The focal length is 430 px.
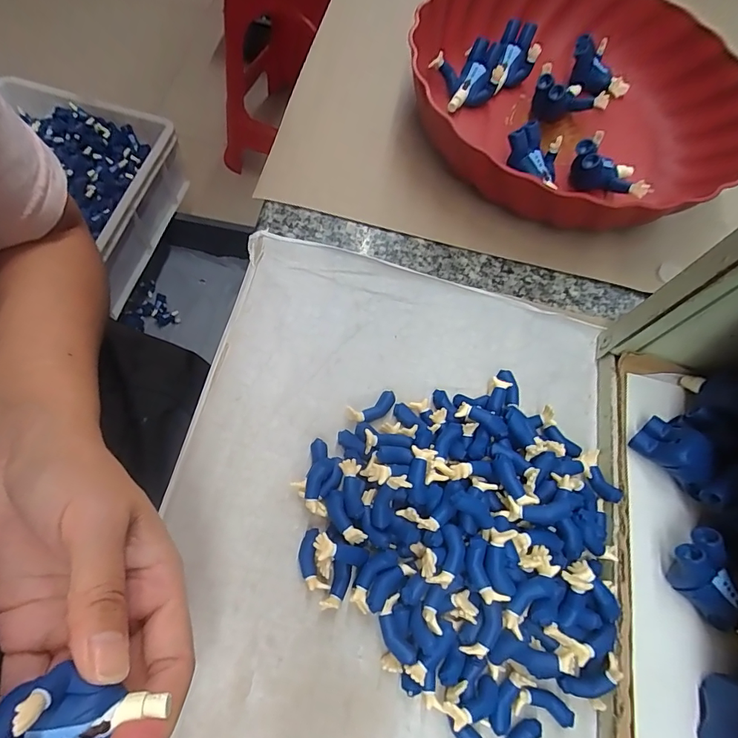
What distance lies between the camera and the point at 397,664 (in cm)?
18.7

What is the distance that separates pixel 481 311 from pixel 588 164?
136mm

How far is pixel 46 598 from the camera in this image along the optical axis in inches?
5.90

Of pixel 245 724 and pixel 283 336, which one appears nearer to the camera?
pixel 245 724

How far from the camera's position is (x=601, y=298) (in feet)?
0.998

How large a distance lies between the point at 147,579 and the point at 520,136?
340 mm

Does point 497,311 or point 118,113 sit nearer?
point 497,311

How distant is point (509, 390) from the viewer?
0.258 metres

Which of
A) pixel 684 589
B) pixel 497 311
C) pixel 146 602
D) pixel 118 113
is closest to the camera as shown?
pixel 146 602

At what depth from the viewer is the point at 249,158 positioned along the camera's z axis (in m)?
1.224

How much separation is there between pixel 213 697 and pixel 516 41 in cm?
48.5

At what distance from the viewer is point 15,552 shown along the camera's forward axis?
0.148m

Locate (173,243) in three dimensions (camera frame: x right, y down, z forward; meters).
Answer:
(-0.506, -0.317, 1.102)

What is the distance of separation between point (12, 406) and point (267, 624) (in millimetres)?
154

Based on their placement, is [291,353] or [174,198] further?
[174,198]

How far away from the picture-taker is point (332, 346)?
10.34 inches

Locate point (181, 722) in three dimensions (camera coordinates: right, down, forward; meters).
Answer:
(-0.083, 0.156, 0.171)

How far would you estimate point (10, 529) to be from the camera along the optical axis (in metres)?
0.148

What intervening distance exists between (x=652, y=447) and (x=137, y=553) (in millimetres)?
252

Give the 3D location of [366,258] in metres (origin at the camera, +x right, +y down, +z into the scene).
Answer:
(-0.003, -0.070, 0.285)

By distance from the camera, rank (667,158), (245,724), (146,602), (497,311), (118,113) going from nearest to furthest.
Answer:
(146,602) → (245,724) → (497,311) → (667,158) → (118,113)

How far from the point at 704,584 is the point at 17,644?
0.943 feet

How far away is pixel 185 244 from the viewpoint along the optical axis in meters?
1.098
